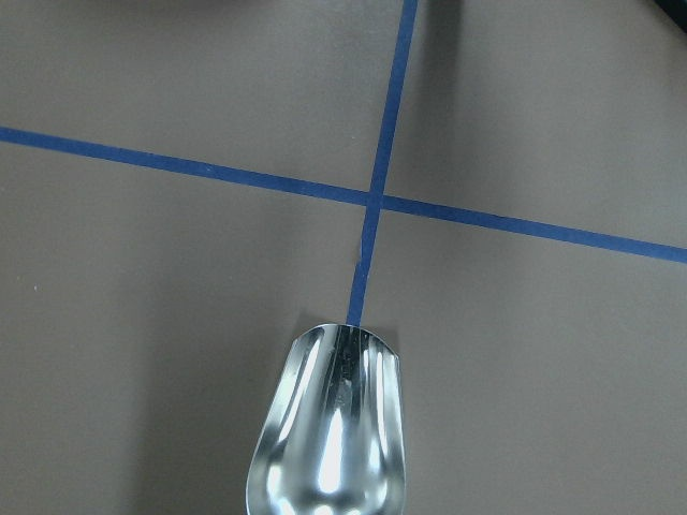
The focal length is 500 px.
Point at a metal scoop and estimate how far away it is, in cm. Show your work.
Pixel: (327, 458)
Opposite edges: (266, 419), (400, 419)
Size in the image = 400 - 266 = 134 px
Actual size ≈ 8.7 cm
Depth = focal length · actual size / size in the image = 500 · 8.7 / 134 = 32.5 cm
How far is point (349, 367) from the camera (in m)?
0.326
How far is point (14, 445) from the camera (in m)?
0.334
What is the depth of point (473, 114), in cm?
35.1
